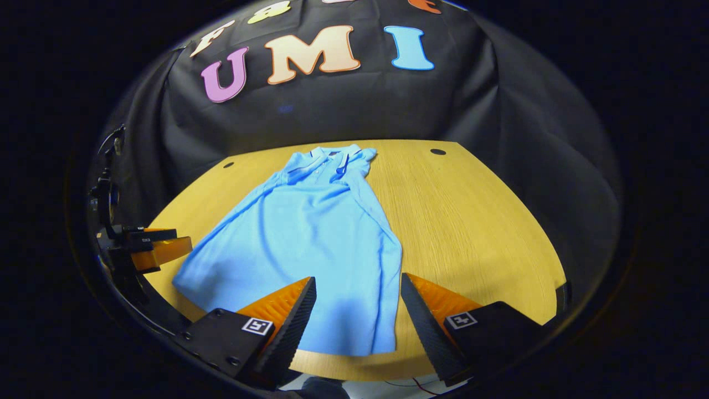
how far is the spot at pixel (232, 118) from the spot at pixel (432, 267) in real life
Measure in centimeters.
85.3 centimeters
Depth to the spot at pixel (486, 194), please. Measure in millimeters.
321 millimeters
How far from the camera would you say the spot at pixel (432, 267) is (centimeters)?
20.5 centimeters
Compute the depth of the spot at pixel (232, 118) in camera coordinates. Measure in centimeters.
52.3 centimeters
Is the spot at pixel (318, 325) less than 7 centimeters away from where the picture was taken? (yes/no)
no
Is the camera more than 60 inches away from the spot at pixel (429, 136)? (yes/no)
no
